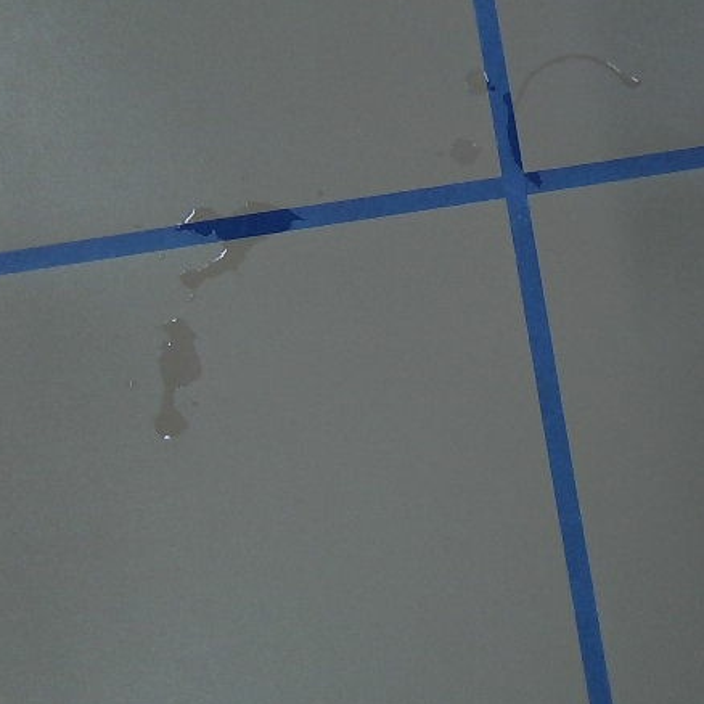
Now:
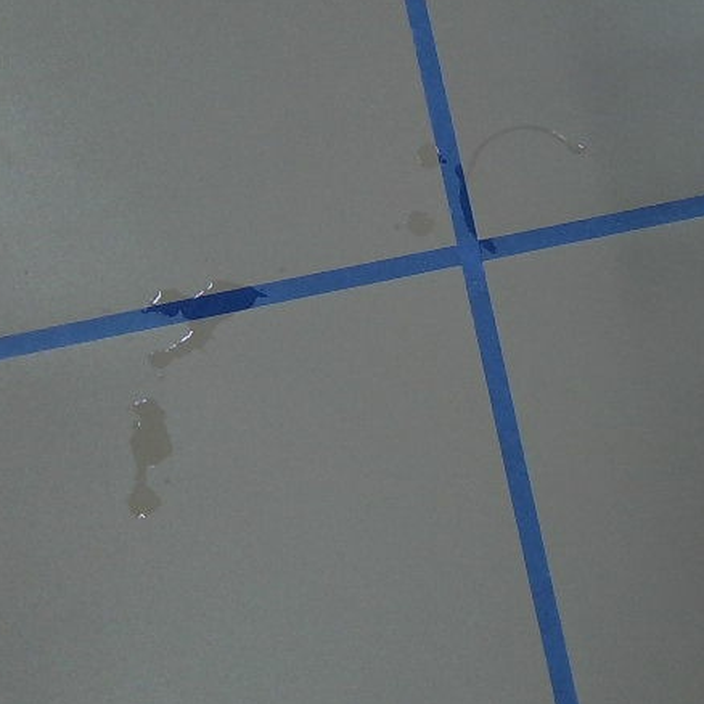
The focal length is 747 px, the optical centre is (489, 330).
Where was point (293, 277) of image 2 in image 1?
[331, 201]
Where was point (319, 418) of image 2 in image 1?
[352, 347]
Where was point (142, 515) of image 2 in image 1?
[167, 436]
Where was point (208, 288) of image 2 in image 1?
[243, 208]
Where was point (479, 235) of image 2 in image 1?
[525, 167]
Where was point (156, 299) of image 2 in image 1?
[189, 217]
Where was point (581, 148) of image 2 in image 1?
[635, 82]
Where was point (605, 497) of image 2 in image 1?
[641, 443]
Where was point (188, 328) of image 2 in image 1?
[222, 248]
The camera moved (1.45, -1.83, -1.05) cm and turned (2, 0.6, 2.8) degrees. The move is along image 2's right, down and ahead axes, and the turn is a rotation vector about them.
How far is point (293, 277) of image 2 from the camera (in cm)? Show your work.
In image 1: (331, 201)
Lens distortion: small
Corrected for the turn = (331, 201) rotated by (-2, -0.6, -2.8) degrees = (318, 235)
Shift in y = 235 − 277 = -42 px
Pixels from centre = 235 − 330 = -95 px
Depth = (focal length × move down − pixels from centre × move ahead) / shift = (747 × (-1.83) − (-95) × (-1.05)) / (-42) = (-1367.01 − 99.75) / (-42) = -1466.76 / (-42) = 34.9 cm
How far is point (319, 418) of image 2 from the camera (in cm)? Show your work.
In image 1: (352, 347)
Lens distortion: small
Corrected for the turn = (352, 347) rotated by (-2, -0.6, -2.8) degrees = (345, 380)
Shift in y = 380 − 418 = -38 px
Pixels from centre = 380 − 330 = 50 px
Depth = (focal length × move down − pixels from centre × move ahead) / shift = (747 × (-1.83) − 50 × (-1.05)) / (-38) = (-1367.01 − (-52.5)) / (-38) = -1314.51 / (-38) = 34.6 cm
